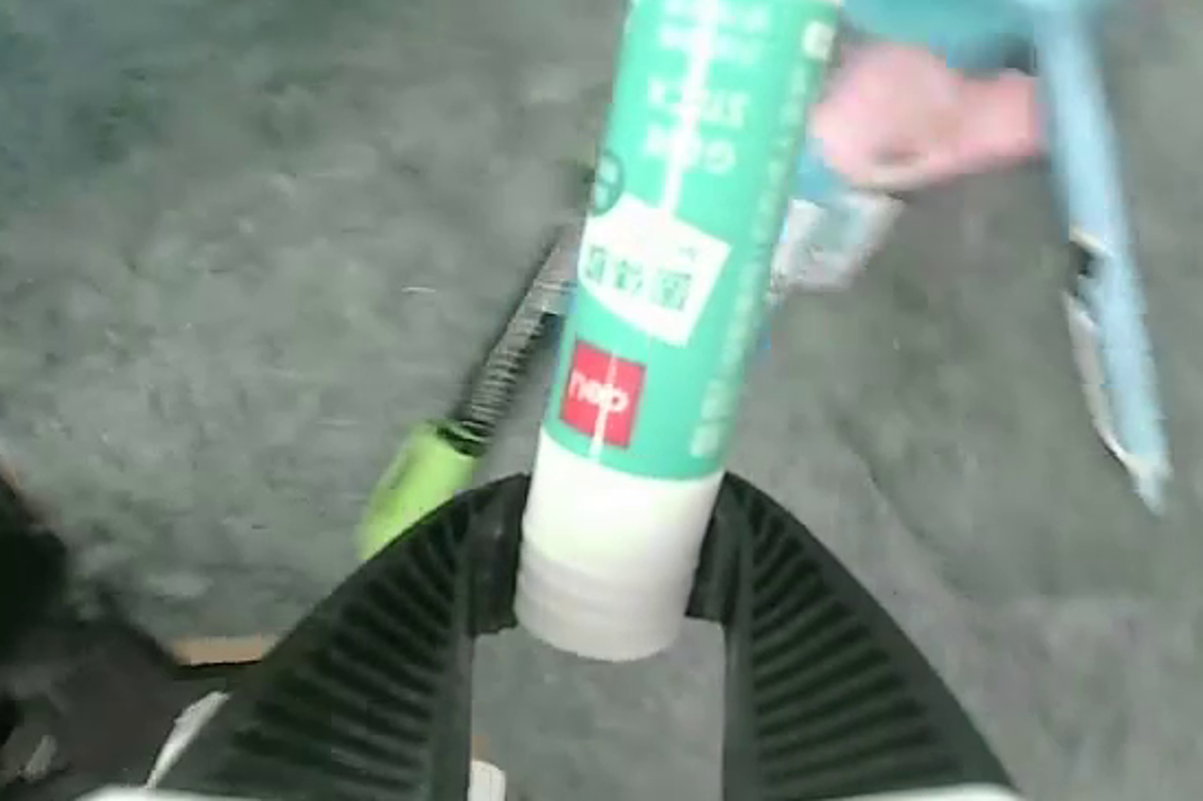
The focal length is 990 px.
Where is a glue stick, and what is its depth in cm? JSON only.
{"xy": [692, 218], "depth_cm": 10.5}
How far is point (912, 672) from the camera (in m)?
0.094
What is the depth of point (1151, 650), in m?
0.270
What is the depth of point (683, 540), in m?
0.119
